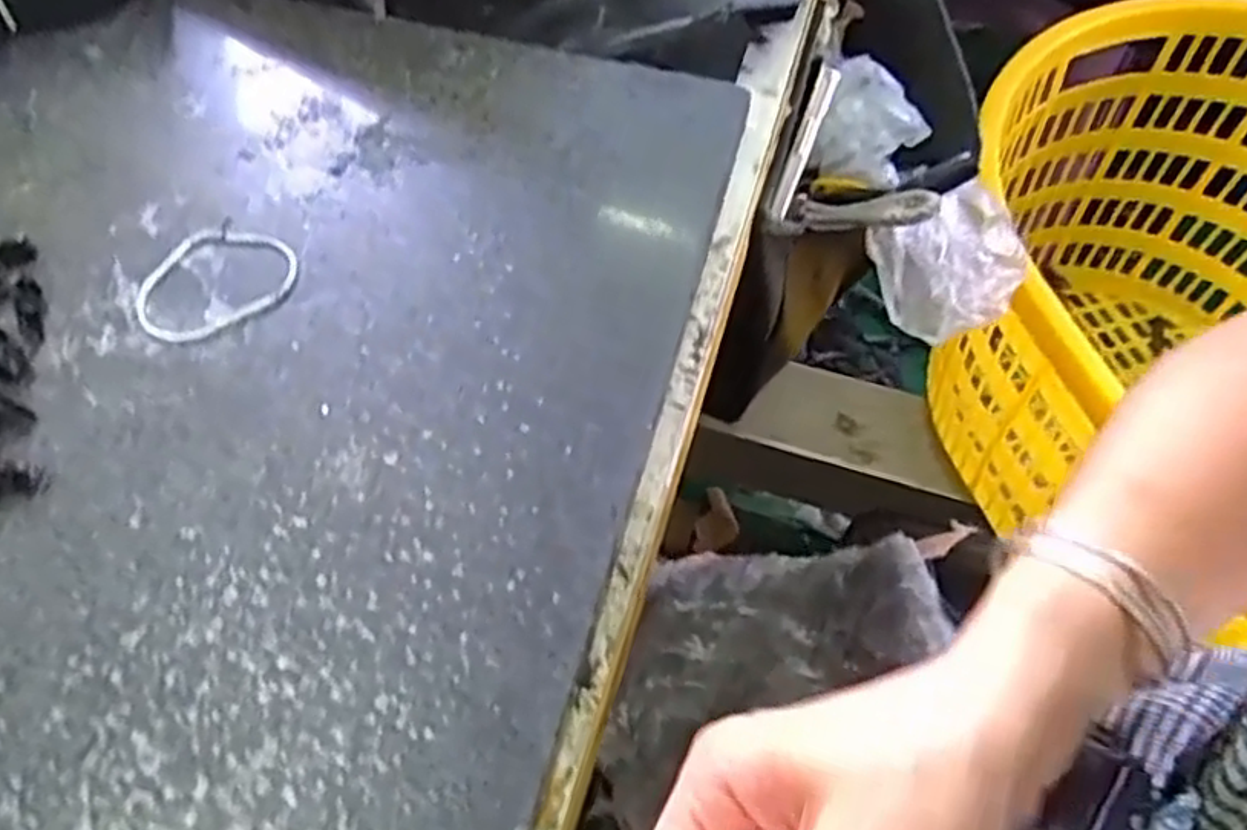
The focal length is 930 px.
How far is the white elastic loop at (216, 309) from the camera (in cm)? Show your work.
Edges: (134, 322), (293, 249)
Real span ≈ 6.7 cm
Apparent span = sqrt((293 - 134)^2 + (322 - 249)^2) = 175 px
Distance = focal length * real span / apparent span = 930 * 6.7 / 175 = 35.6 cm
